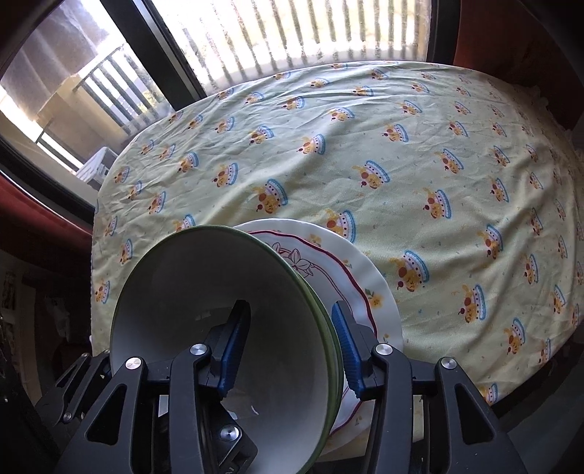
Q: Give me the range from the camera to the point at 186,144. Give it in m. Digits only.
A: 0.319
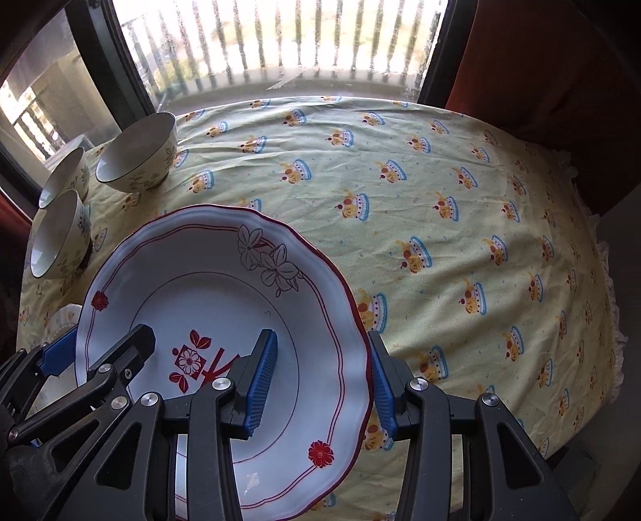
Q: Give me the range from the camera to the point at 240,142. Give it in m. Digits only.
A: 0.294
